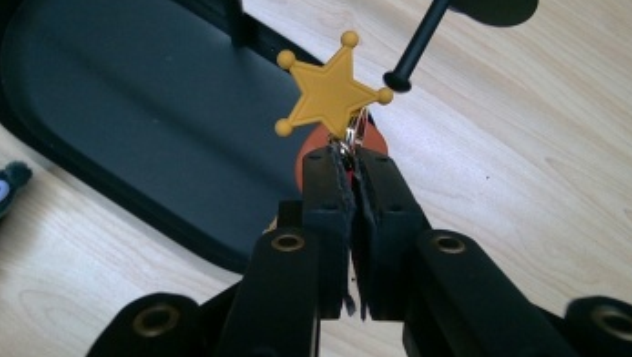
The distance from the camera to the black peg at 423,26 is 0.118 m.
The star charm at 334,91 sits 0.125 m from the camera.
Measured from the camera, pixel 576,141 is 0.317 m away.
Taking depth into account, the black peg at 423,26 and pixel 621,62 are 0.310 m apart.
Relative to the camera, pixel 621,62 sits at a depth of 0.327 m.
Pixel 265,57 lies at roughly 0.293 m from the camera.
